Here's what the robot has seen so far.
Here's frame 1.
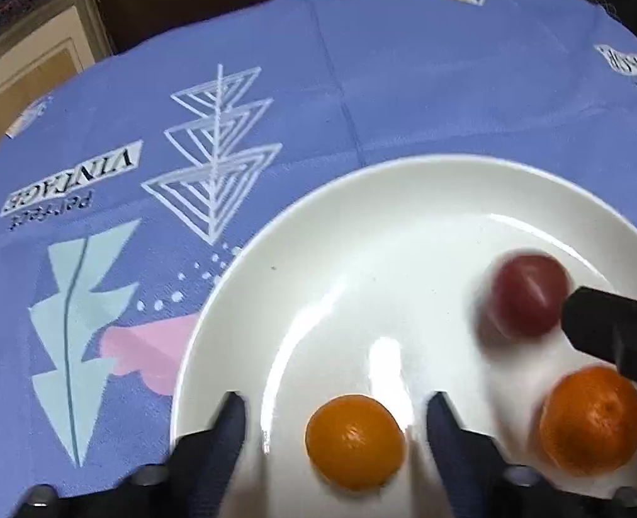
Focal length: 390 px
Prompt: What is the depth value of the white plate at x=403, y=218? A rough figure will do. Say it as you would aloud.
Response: Nineteen centimetres

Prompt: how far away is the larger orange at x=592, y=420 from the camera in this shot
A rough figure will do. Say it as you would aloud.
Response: Eleven centimetres

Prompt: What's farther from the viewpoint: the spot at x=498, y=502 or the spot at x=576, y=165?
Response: The spot at x=576, y=165

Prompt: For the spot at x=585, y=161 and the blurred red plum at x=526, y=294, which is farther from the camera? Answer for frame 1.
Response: The spot at x=585, y=161

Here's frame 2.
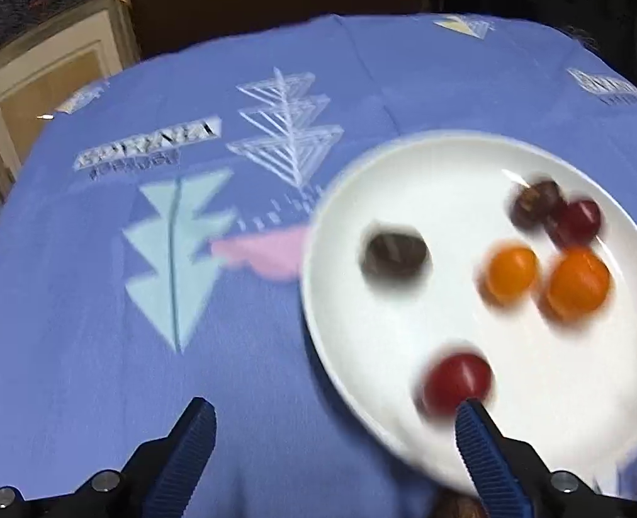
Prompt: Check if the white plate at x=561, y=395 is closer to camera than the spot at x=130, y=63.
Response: Yes

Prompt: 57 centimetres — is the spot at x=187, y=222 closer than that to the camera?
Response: Yes

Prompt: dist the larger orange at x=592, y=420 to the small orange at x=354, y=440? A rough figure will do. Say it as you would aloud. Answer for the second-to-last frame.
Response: Nine centimetres

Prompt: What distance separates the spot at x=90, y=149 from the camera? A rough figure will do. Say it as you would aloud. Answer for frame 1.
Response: Thirty-one centimetres

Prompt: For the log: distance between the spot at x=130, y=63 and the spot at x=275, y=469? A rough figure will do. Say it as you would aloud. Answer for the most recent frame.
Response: One hundred nine centimetres

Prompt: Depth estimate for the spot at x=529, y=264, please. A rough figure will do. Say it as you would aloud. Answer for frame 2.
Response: Twenty-one centimetres

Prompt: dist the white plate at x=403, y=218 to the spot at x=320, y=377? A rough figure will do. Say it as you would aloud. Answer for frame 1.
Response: Nine centimetres

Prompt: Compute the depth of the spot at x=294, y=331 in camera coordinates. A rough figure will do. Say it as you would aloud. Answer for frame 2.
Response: Twenty-three centimetres

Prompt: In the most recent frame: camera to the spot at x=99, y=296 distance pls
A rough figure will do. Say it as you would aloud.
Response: Twenty-six centimetres

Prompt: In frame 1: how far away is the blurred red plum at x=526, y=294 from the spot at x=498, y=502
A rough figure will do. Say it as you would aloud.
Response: Nine centimetres

